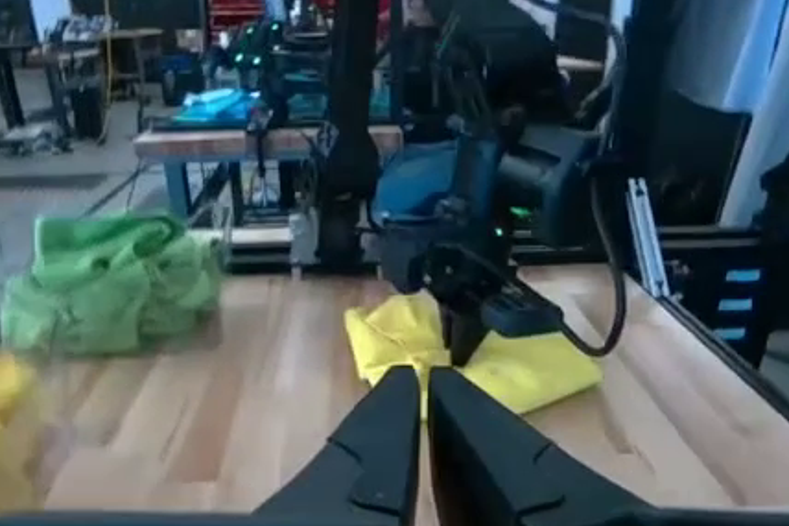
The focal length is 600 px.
The true width of the green towel seen at (117, 290) is 13.2 centimeters.
The range from the camera to the yellow towel seen at (529, 370) is 52.4 centimeters.
Taking its longest dimension, the green towel seen at (117, 290) measures about 20.0 centimeters.
